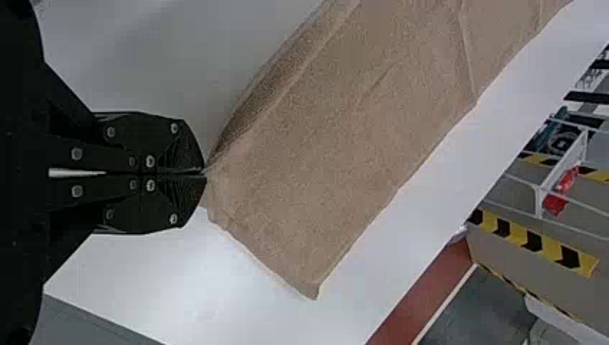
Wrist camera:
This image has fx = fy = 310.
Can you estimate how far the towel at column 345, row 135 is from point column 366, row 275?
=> Approximately 24 centimetres.
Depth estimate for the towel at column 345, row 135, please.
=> Approximately 37 centimetres.
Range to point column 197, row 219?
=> Approximately 30 centimetres.
